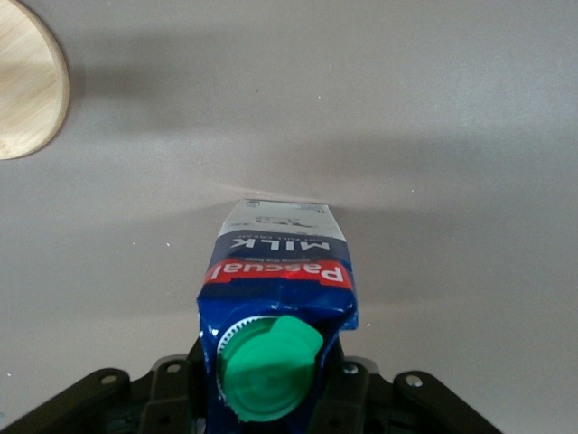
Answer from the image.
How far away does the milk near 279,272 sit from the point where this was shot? ~12.9 centimeters
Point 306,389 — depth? ~11.2 centimeters
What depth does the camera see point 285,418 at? ~11.7 centimeters
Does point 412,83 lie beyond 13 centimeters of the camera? yes
